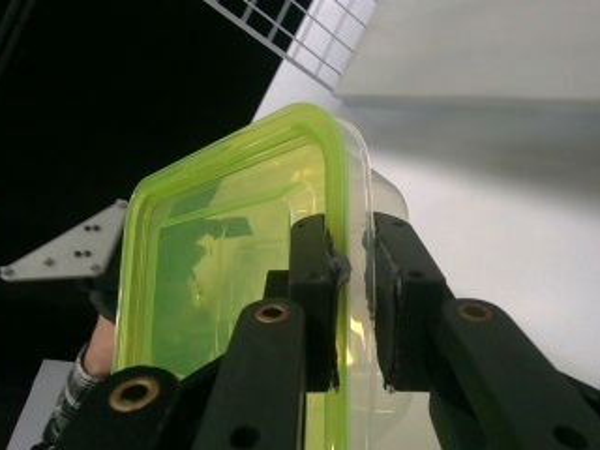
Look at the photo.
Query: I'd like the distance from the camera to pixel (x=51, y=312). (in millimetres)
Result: 1160 millimetres
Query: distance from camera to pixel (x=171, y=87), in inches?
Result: 44.9 inches
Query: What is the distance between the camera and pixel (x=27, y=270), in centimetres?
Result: 27.6 centimetres
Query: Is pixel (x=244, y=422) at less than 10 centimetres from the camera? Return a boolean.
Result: true
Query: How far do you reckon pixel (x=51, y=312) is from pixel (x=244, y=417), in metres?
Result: 1.324 metres
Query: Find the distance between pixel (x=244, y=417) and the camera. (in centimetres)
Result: 5.1 centimetres
